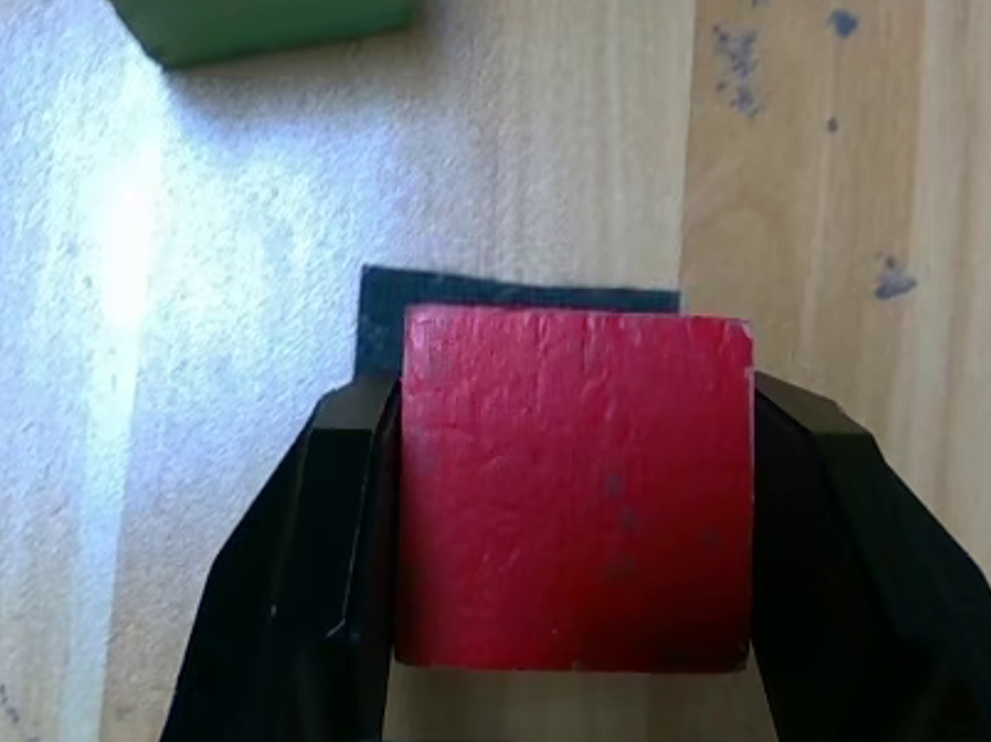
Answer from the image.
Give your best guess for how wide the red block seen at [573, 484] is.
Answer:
About 3.8 cm.
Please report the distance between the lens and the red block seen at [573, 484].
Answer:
About 10.6 cm.
